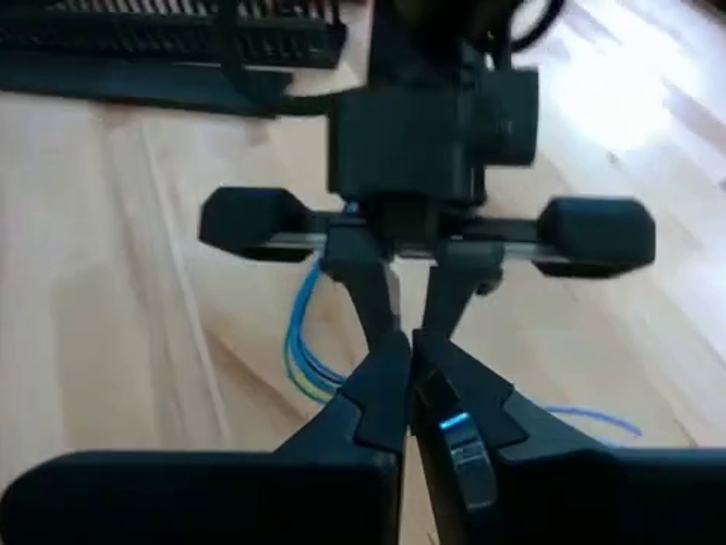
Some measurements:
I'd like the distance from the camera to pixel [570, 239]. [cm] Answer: Pixel [570, 239] is at a depth of 19.3 centimetres.
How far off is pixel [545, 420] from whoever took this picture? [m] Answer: From the lens, pixel [545, 420] is about 0.066 metres away.
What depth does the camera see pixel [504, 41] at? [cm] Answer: Pixel [504, 41] sits 18.8 centimetres from the camera.
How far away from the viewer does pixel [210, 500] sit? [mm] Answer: Pixel [210, 500] is at a depth of 35 millimetres.
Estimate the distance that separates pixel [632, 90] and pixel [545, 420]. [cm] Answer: Taking depth into account, pixel [632, 90] and pixel [545, 420] are 43.0 centimetres apart.
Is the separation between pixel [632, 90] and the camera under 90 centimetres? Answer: Yes
